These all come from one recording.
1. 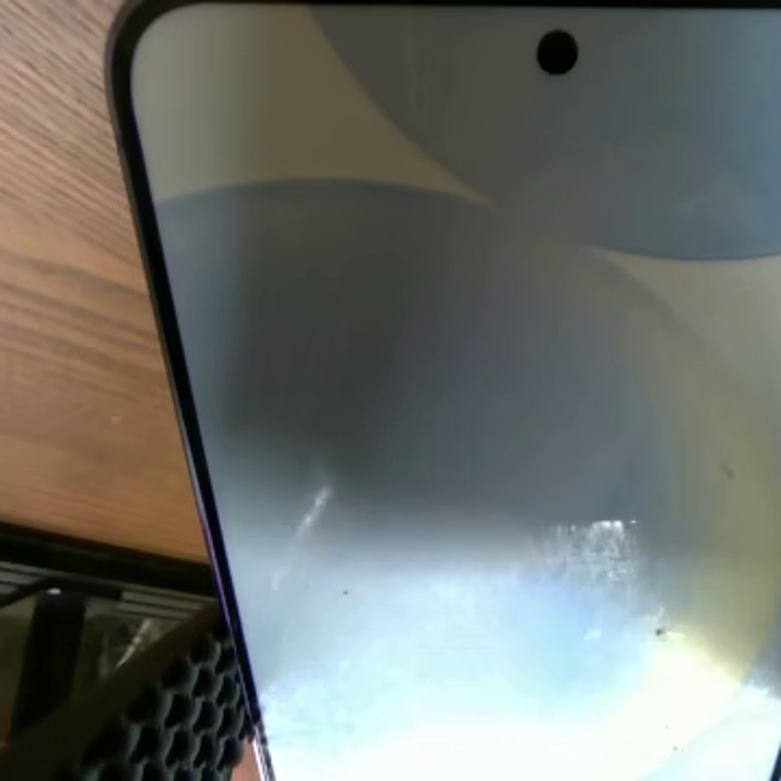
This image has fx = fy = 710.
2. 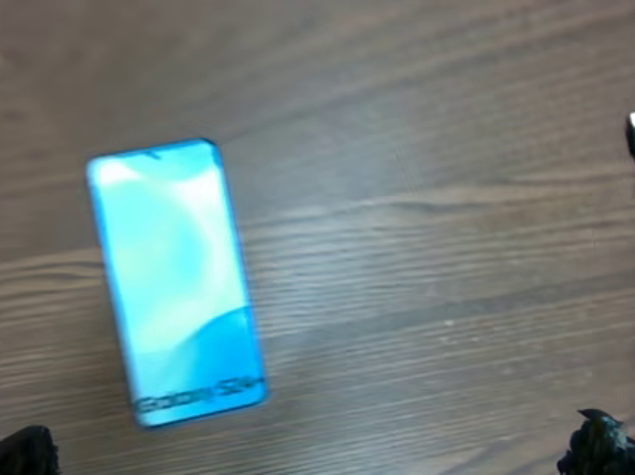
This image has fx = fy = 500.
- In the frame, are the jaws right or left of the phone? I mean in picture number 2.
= right
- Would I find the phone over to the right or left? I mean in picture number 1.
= right
